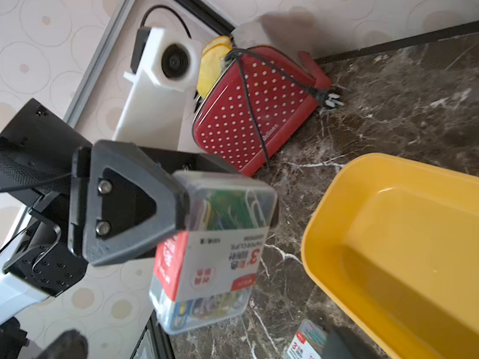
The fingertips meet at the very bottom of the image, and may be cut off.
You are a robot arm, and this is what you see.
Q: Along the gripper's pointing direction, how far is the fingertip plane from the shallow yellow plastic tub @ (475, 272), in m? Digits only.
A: 0.151
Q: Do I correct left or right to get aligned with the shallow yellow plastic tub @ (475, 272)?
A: right
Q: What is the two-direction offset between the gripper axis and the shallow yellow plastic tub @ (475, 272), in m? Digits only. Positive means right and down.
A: (0.256, 0.112)
